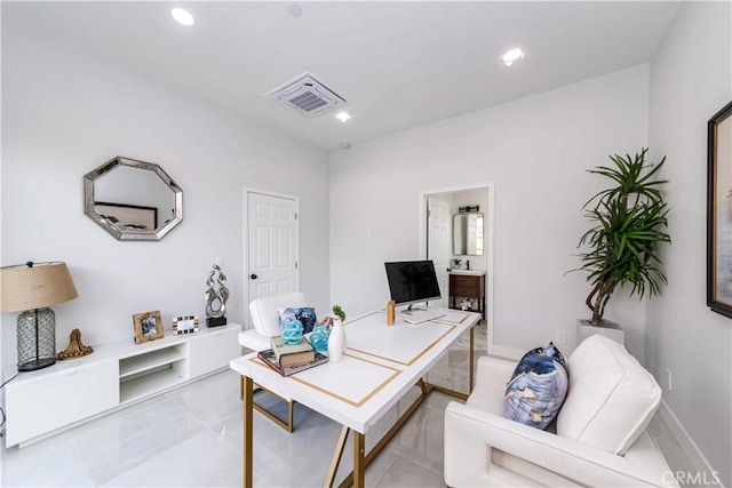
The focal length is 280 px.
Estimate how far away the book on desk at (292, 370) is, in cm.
130.7
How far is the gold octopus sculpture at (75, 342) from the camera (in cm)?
210.3
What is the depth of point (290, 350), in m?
1.302
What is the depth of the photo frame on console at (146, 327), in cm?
245.5
